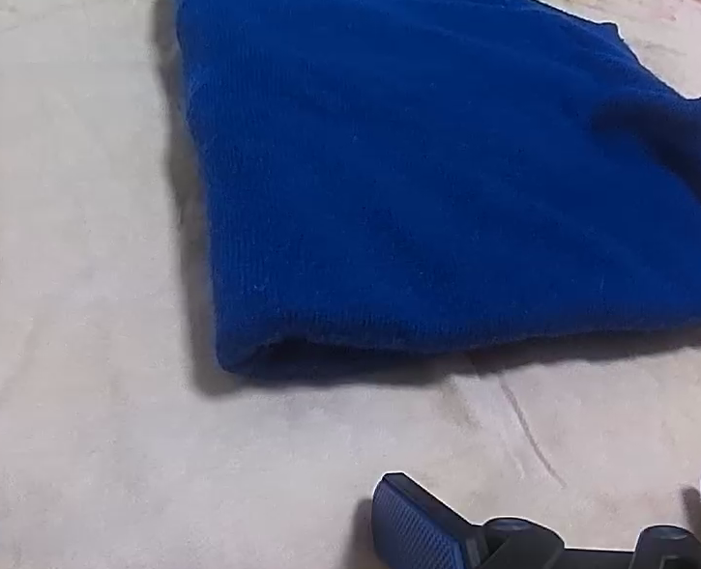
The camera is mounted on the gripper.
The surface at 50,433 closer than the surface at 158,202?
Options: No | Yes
Yes
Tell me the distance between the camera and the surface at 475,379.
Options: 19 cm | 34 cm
19 cm
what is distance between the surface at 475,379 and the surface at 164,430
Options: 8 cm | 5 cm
8 cm
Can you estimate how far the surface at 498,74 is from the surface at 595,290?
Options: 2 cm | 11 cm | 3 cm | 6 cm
11 cm
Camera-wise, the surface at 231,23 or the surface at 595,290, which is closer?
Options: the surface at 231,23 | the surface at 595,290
the surface at 595,290
